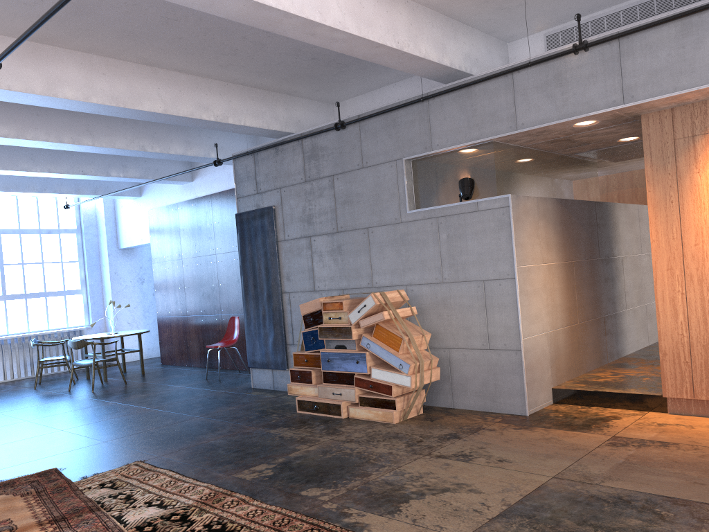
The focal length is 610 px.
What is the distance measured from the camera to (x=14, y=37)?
18.7 ft

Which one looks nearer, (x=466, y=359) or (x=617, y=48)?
(x=617, y=48)

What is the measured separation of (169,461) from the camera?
5380 millimetres

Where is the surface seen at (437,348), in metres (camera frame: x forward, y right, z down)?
(6.59, 0.62, 0.74)

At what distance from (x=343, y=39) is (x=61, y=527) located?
13.7ft

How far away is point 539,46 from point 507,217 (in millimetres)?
2161

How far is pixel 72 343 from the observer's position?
9.80m

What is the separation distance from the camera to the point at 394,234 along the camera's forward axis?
6882mm

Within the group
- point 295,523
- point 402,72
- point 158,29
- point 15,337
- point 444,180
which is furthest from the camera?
point 15,337

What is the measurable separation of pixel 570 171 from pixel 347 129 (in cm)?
274

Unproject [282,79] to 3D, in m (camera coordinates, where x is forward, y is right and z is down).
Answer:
(7.55, -1.21, -2.46)

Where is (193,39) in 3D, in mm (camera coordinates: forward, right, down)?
(6101, -1864, -2390)

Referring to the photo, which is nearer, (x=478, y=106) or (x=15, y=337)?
(x=478, y=106)

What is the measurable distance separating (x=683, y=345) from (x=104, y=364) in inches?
365

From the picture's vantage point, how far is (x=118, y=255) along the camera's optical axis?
1348 centimetres

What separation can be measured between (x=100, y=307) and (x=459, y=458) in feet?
36.4

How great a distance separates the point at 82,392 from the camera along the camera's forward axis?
9720 mm

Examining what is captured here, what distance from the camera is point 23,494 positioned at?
470 centimetres

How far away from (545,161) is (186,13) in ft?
13.2

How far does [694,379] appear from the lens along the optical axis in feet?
17.6

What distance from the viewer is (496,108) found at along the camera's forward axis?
594cm

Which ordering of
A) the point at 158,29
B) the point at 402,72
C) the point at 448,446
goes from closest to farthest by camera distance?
the point at 448,446 → the point at 158,29 → the point at 402,72

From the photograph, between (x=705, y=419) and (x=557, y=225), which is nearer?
(x=705, y=419)
